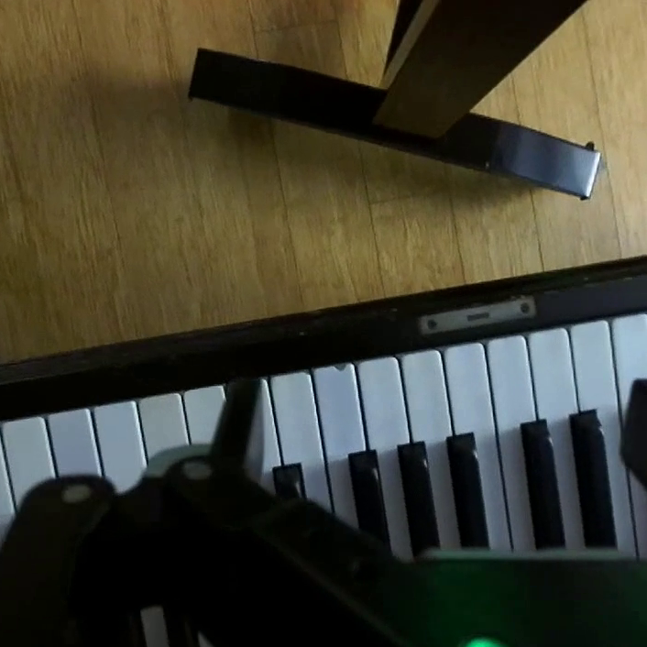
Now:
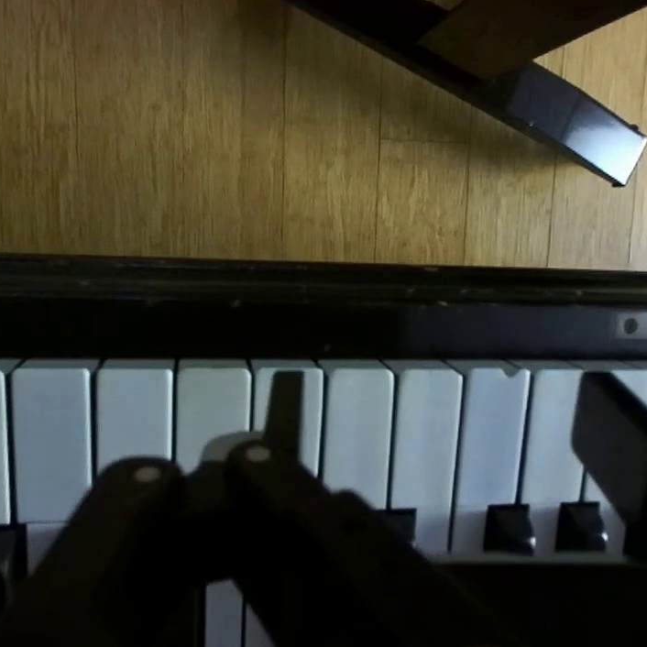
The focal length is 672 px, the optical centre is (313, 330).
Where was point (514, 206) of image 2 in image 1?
[501, 235]
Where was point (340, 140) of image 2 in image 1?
[335, 212]
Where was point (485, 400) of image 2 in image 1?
[329, 388]
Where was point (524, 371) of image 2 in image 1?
[350, 365]
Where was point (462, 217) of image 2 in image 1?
[456, 254]
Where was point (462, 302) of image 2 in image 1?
[313, 331]
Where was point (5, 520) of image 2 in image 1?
hidden
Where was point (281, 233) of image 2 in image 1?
[301, 299]
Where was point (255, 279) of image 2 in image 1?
[188, 341]
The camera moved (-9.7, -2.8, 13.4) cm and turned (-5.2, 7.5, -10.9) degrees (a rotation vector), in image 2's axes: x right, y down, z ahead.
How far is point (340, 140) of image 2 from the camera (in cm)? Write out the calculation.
Match in image 1: (335, 212)
Lens distortion: small
Corrected for the turn = (335, 212) rotated by (5.2, -7.5, 10.9) degrees = (275, 146)
Parallax in x = 275 - 340 = -65 px
Pixels from centre = 275 - 313 = -38 px
Depth = (focal length * move right - pixels from centre * move ahead) / parallax = (672 * (-9.7) - (-38) * 13.4) / (-65) = (-6518.4 - (-509.2)) / (-65) = -6009.2 / (-65) = 92.4 cm
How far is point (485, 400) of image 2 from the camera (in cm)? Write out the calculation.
Match in image 1: (329, 388)
Lens distortion: small
Corrected for the turn = (329, 388) rotated by (5.2, -7.5, 10.9) degrees = (236, 321)
Parallax in x = 236 - 485 = -249 px
Pixels from centre = 236 - 313 = -77 px
Depth = (focal length * move right - pixels from centre * move ahead) / parallax = (672 * (-9.7) - (-77) * 13.4) / (-249) = (-6518.4 - (-1031.8)) / (-249) = -5486.6 / (-249) = 22.0 cm
